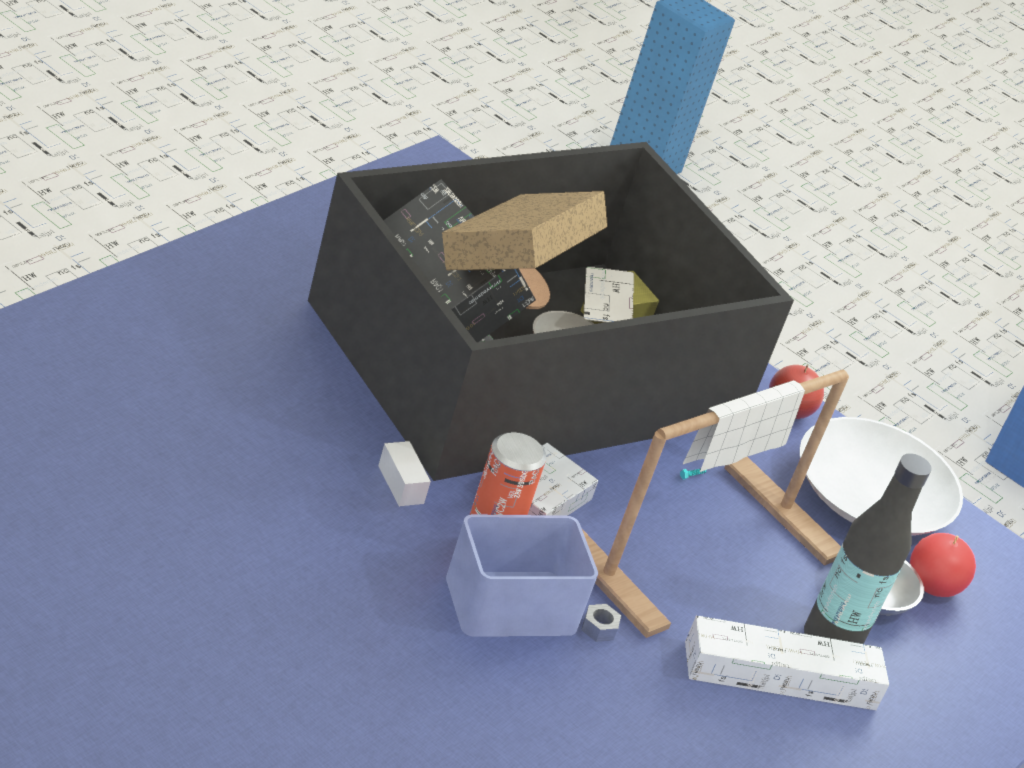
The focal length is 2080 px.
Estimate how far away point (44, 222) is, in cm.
329.8
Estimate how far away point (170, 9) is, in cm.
391.1
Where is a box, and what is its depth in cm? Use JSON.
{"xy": [524, 231], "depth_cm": 203.4}
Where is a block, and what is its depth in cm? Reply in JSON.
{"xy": [404, 473], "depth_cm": 204.1}
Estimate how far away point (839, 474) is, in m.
2.258
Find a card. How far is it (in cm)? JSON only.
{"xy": [608, 295], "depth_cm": 232.2}
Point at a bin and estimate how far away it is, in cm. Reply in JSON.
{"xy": [521, 557], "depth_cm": 199.9}
